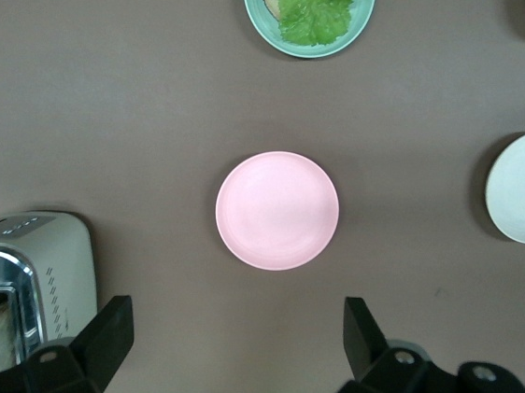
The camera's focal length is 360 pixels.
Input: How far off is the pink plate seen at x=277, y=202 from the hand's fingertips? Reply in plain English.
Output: Close to 44.0 centimeters.
